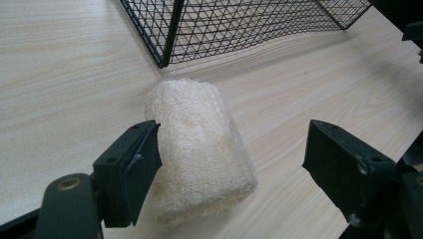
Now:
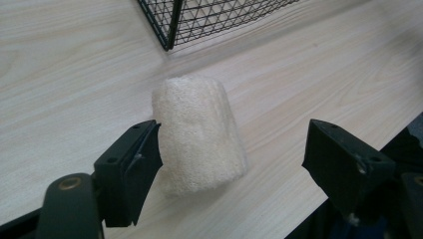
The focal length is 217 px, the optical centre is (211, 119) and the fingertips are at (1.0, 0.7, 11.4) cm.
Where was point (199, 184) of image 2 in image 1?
[202, 194]
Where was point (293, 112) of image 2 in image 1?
[294, 133]
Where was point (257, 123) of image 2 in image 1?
[258, 144]
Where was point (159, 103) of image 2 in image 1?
[153, 106]
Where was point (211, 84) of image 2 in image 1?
[212, 88]
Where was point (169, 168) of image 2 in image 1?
[164, 178]
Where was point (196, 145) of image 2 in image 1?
[198, 149]
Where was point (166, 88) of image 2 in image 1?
[162, 89]
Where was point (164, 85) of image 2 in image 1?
[160, 87]
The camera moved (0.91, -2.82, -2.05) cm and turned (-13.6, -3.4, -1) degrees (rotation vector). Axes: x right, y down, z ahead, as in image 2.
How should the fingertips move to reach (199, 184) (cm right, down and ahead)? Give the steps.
Same point in image 1: (202, 194)
Lens distortion: small
With the camera's turn undone = (202, 194) rotated by (13.6, 3.4, 1) degrees = (214, 140)
Shift in y = 140 - 184 = -44 px
Pixels from centre = 140 - 119 = 21 px
Depth = (focal length · move down - pixels from centre · move ahead) / shift = (217 · (-2.82) - 21 · (-2.05)) / (-44) = (-611.94 - (-43.05)) / (-44) = -568.89 / (-44) = 12.9 cm
Right of the camera = (x - centre x) · depth / focal length = (199 - 211) · 12.9 / 217 = -0.7 cm
Down from the camera = (y - centre y) · depth / focal length = (184 - 119) · 12.9 / 217 = 3.9 cm
Offset = (right, down, depth) - fingertips = (-0.7, 3.9, 12.9) - (1.0, 0.7, 11.4) = (-1.7, 3.2, 1.5) cm
If I closed now, would that point be between the fingertips? no
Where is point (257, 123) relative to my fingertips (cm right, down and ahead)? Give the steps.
Same point in image 1: (258, 144)
Lens distortion: small
With the camera's turn undone = (258, 144) rotated by (13.6, 3.4, 1) degrees = (272, 93)
Shift in y = 93 - 123 = -30 px
Pixels from centre = 93 - 119 = -26 px
Depth = (focal length · move down - pixels from centre · move ahead) / shift = (217 · (-2.82) - (-26) · (-2.05)) / (-30) = (-611.94 - 53.3) / (-30) = -665.24 / (-30) = 22.2 cm
Right of the camera = (x - centre x) · depth / focal length = (257 - 211) · 22.2 / 217 = 4.7 cm
Down from the camera = (y - centre y) · depth / focal length = (123 - 119) · 22.2 / 217 = 0.4 cm
Offset = (right, down, depth) - fingertips = (4.7, 0.4, 22.2) - (1.0, 0.7, 11.4) = (3.7, -0.3, 10.8) cm
If I closed now, would that point be between the fingertips? no
